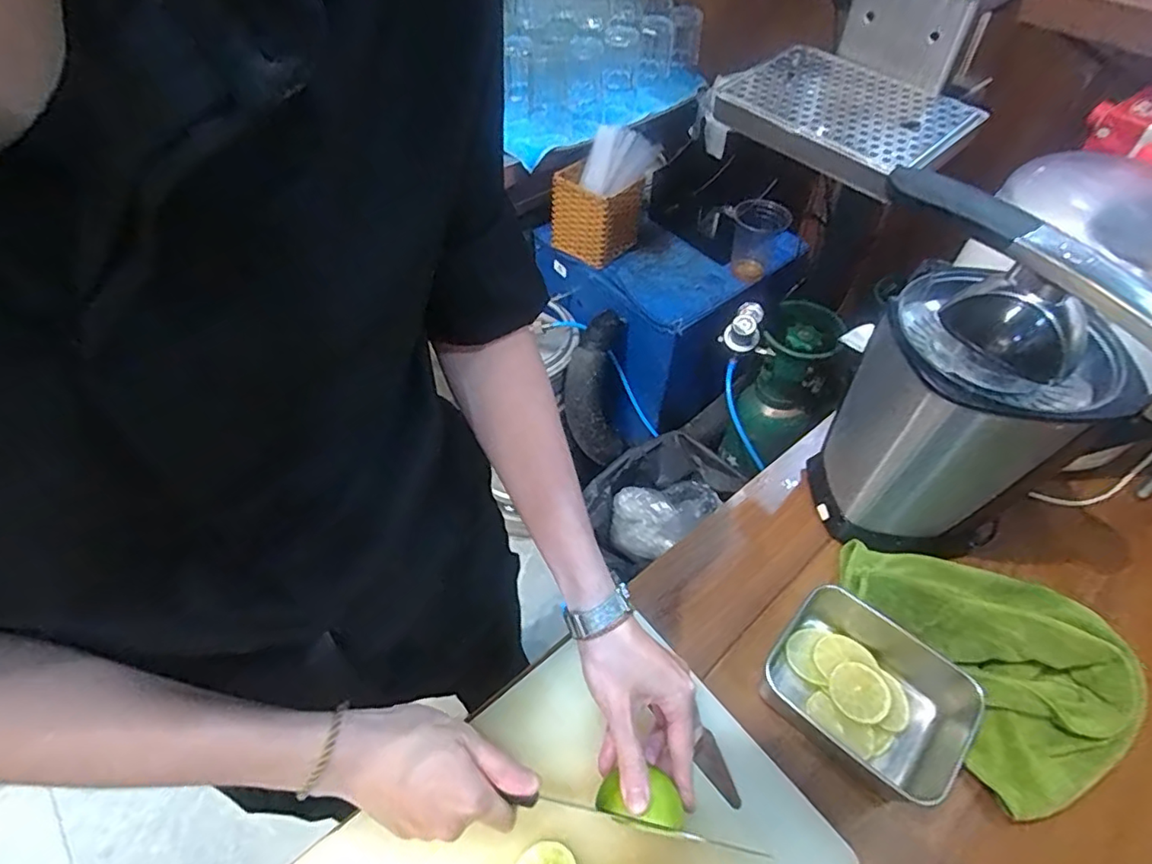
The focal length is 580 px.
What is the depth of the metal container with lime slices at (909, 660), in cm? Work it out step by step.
Edge pixels: (779, 635), (963, 763)
Real size: about 17.4 cm
Size in pixels = sqrt((963 - 779)^2 + (763 - 635)^2) = 224 px
Distance from the camera = focal length * real size / size in pixels = 580 * 17.4 / 224 = 45.1 cm
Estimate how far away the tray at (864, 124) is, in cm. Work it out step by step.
Edge pixels: (711, 88), (955, 153)
Real size: about 27.4 cm
Size in pixels = sqrt((955 - 711)^2 + (153 - 88)^2) = 253 px
Distance from the camera = focal length * real size / size in pixels = 580 * 27.4 / 253 = 62.8 cm
